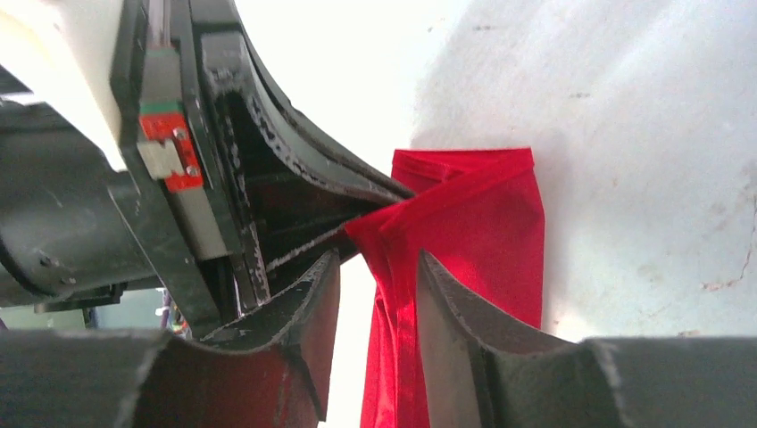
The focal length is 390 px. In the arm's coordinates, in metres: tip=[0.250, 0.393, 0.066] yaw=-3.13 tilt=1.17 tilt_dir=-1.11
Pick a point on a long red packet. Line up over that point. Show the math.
Long red packet: pixel (471, 218)
Spot straight below the gripper: (377, 257)
Offset right in the picture: about 0.024 m
Offset up in the picture: about 0.016 m
Picture right, in the arm's axes = (cos(yaw), sin(yaw)) = (cos(-3.13), sin(-3.13)) = (-1.000, -0.012)
Picture up, in the arm's axes = (-sin(yaw), cos(yaw)) = (0.012, -1.000)
Move = offset right * picture right + offset up * picture up = 0.024 * (-1.000, -0.012) + 0.016 * (0.012, -1.000) = (-0.024, -0.016) m
Goal = tip + move = (0.250, 0.393) + (-0.024, -0.016) = (0.226, 0.377) m
Distance to move = sqrt((-0.024)^2 + (-0.016)^2) = 0.029 m
Lined up to begin with (within 0.02 m)? 0.029 >= 0.02, so no
